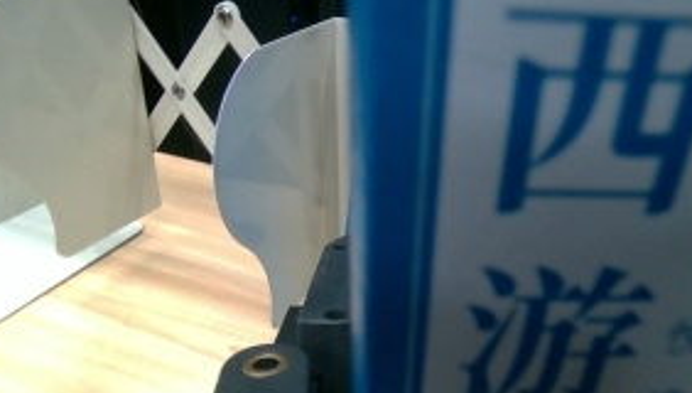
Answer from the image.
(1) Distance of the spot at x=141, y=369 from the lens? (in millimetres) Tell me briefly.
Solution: The spot at x=141, y=369 sits about 267 mm away.
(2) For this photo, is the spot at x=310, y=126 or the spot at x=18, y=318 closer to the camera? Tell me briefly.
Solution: It looks like the spot at x=310, y=126 is nearer.
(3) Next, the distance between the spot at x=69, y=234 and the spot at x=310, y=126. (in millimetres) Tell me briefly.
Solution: Around 161 mm, point to point.
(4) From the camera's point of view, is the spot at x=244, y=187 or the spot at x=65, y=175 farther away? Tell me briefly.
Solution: The spot at x=65, y=175.
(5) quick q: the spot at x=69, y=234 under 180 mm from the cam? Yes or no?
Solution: No
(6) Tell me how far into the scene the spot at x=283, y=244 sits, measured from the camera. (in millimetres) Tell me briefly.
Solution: Maybe 246 mm.
